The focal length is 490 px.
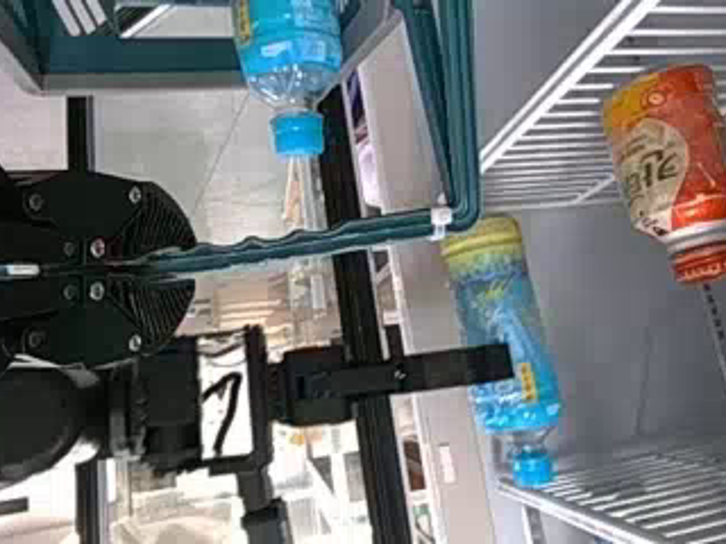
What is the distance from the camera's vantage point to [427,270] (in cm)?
61.9

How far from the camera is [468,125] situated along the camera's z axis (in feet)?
0.697

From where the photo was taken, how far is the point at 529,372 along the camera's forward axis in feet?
1.217

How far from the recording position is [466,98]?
8.36 inches

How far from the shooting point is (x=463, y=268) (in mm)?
397

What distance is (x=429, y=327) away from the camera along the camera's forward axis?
23.71 inches

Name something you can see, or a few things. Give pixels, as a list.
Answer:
- close teal plastic handle (300, 243)
